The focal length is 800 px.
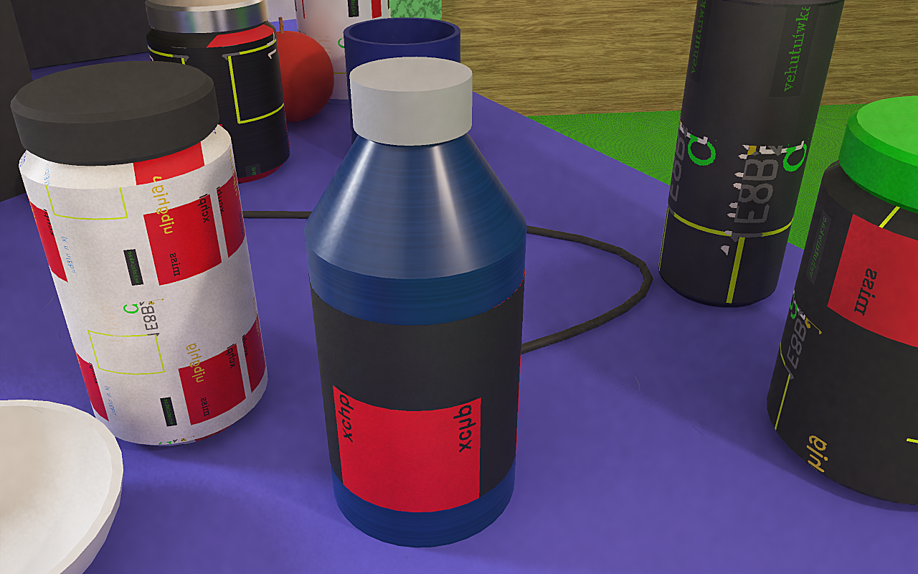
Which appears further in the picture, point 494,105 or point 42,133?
point 494,105

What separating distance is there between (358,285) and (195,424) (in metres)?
0.108

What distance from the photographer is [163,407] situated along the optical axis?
0.854ft

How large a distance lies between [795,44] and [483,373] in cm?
17.9

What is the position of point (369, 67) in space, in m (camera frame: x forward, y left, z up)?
(0.200, 0.022, 0.055)

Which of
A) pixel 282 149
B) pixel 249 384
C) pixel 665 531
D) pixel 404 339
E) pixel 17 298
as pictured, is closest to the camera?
pixel 404 339

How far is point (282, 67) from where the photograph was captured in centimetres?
52.3

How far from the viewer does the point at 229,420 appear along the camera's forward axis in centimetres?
27.6

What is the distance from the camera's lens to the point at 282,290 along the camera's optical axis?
14.42 inches

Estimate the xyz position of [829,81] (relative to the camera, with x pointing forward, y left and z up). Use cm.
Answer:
(320.8, -149.4, 82.9)

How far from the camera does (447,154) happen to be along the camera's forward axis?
0.194 m

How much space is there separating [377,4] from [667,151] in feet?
7.882

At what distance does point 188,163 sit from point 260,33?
0.774ft

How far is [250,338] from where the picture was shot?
0.275 meters

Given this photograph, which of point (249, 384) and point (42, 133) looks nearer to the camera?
point (42, 133)

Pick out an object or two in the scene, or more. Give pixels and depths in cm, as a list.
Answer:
- jar (234, 70): 43.3 cm

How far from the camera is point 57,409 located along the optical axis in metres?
0.251

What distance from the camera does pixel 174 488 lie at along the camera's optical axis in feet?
0.850
